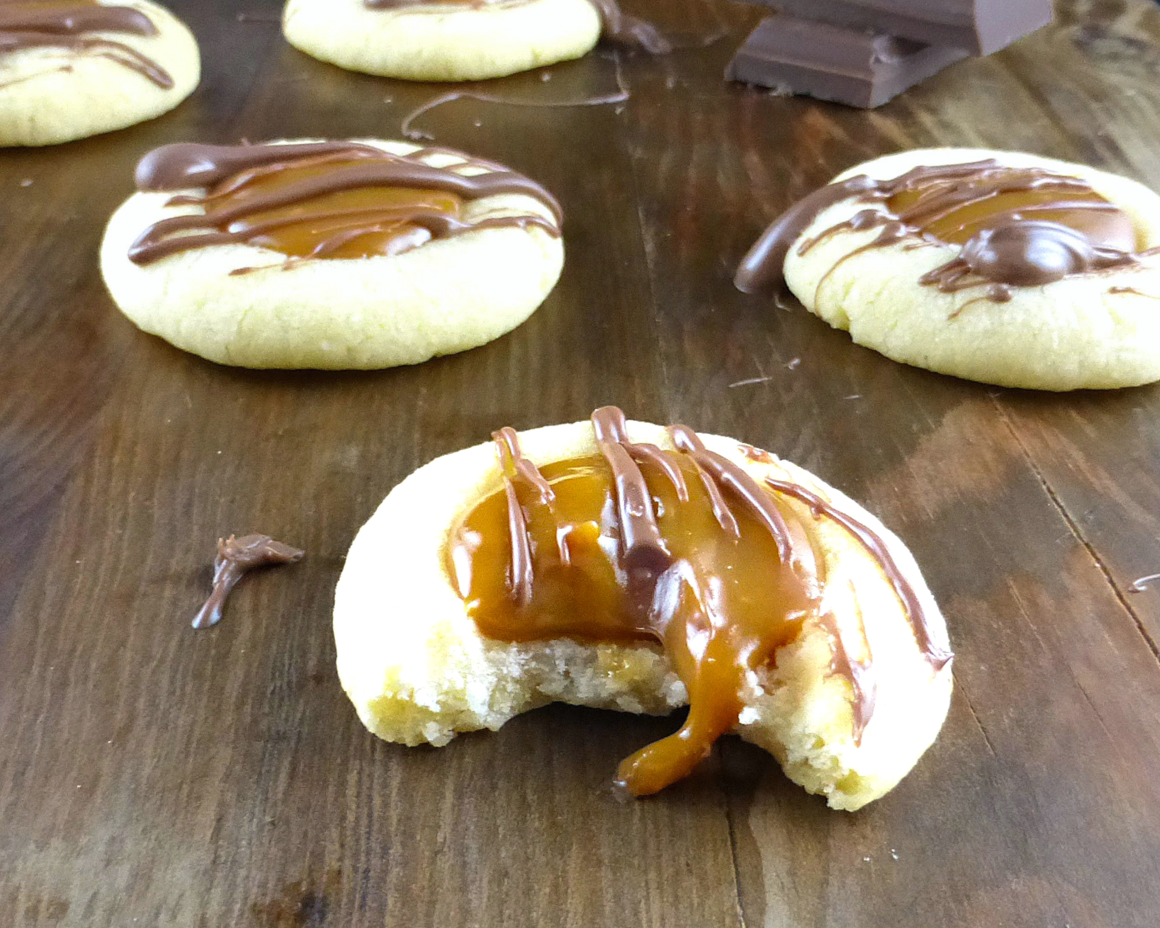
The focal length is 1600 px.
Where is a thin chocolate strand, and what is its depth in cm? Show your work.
Location: (886, 565)
Opposite edges: (770, 477), (954, 655)
Span in pixels = sqrt((954 - 770)**2 + (655 - 477)**2) = 256 px
True span ~ 2.4 cm
Depth = focal length * true span / span in pixels = 1600 * 2.4 / 256 = 15.0 cm
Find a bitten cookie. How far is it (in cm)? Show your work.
Location: (645, 602)
Opposite edges: (348, 560), (947, 648)
Span in pixels = sqrt((947 - 348)**2 + (648 - 560)**2) = 605 px
True span ~ 5.6 cm
Depth = focal length * true span / span in pixels = 1600 * 5.6 / 605 = 14.8 cm
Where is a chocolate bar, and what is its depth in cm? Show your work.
Location: (834, 61)
Opposite edges: (737, 56), (964, 56)
Span in pixels = 964 - 737 = 227 px
True span ~ 3.7 cm
Depth = focal length * true span / span in pixels = 1600 * 3.7 / 227 = 26.1 cm
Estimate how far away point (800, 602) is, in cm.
14.5
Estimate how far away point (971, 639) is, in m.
0.162
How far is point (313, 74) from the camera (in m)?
0.271
